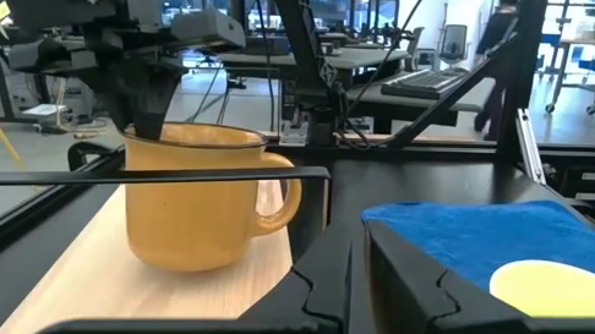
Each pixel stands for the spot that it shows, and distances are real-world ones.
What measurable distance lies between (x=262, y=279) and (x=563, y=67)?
449.3 centimetres

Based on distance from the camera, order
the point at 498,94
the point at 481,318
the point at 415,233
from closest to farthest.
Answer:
the point at 481,318 → the point at 415,233 → the point at 498,94

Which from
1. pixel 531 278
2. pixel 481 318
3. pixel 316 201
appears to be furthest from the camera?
pixel 316 201

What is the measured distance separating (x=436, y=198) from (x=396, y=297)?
1.702 ft

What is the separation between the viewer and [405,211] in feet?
1.686

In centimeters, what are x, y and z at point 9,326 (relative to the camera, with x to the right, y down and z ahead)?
(-20.2, 11.2, 28.7)

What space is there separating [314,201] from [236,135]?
0.753 feet

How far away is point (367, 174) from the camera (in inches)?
25.68

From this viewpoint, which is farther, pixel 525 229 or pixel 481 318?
pixel 525 229

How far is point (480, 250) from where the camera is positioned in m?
0.426

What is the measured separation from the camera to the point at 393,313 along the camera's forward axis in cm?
7.7

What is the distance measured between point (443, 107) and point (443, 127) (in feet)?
0.633

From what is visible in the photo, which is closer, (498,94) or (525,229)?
(525,229)

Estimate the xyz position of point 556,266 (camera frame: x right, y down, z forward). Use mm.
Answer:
(170, 65, 247)

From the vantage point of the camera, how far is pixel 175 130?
34.6 cm

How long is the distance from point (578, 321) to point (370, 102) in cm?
100.0

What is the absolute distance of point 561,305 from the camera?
0.241 metres

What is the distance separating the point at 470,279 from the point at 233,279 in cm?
22.8

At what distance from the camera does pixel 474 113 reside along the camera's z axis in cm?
88.2

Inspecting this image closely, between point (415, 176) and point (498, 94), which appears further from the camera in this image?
point (498, 94)

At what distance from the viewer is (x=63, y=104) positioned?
370.8 cm

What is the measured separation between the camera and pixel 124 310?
31.4 centimetres

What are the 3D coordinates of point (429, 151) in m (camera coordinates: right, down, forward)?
(0.248, -0.030, 0.732)
